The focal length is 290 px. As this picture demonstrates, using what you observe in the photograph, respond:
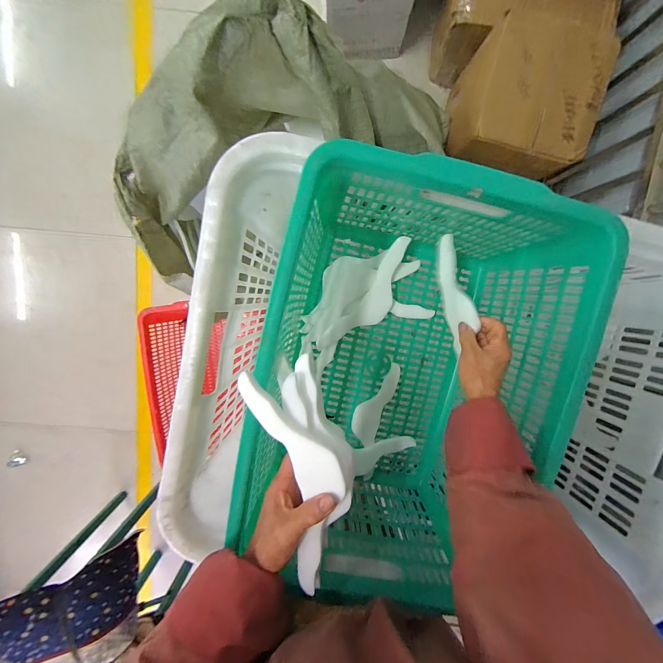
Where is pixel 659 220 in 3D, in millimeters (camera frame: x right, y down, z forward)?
(807, -274, 712)

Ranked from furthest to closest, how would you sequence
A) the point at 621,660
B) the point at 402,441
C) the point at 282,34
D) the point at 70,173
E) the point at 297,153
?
the point at 70,173
the point at 402,441
the point at 282,34
the point at 297,153
the point at 621,660

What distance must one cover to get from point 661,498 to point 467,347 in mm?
422

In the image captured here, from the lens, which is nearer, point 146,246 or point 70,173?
point 146,246

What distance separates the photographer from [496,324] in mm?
440

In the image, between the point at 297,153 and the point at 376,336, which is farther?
the point at 376,336

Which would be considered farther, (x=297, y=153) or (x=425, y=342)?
(x=425, y=342)

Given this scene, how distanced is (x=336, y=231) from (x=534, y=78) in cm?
70.8

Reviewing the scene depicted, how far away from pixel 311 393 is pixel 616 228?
0.406 metres

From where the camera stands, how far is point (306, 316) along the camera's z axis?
55.6 cm

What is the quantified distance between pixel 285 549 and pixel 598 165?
4.156 feet

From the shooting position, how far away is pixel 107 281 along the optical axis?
150.9 cm

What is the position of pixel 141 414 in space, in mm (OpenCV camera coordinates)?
(-751, 326, 1143)

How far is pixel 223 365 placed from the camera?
0.455 m

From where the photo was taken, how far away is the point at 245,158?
13.64 inches

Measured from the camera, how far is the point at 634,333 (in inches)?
21.81

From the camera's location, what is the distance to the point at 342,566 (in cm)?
43.7

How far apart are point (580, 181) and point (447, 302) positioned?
89.0cm

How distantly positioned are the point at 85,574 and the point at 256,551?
83.3 centimetres

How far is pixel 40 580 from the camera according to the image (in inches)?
35.15

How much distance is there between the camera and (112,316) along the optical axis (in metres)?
1.609

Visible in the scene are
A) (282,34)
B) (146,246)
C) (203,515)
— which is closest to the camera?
(282,34)

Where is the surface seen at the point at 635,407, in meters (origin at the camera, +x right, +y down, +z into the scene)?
(0.560, 0.141, 0.534)
